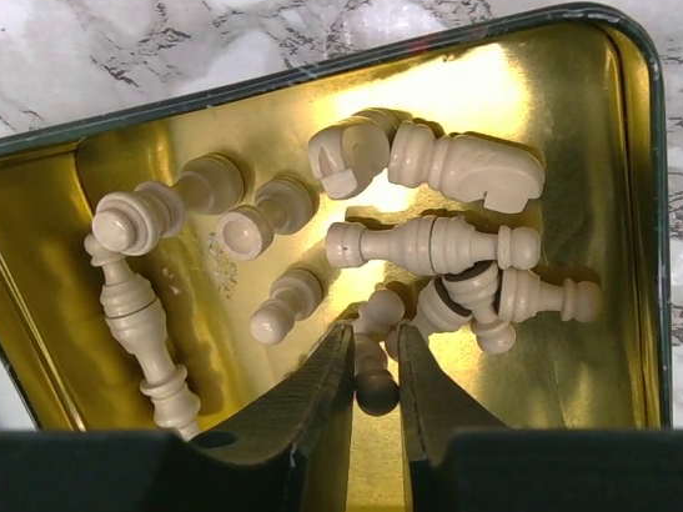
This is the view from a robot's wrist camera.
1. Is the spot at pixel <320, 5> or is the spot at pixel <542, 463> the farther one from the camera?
spot at pixel <320, 5>
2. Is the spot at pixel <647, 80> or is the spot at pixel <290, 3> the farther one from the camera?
spot at pixel <290, 3>
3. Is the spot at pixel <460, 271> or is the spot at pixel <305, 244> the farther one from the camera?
spot at pixel <305, 244>
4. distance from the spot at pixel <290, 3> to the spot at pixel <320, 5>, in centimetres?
0.9
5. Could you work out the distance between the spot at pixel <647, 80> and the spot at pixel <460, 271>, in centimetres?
7.2
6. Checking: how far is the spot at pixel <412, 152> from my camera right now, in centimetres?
13.3
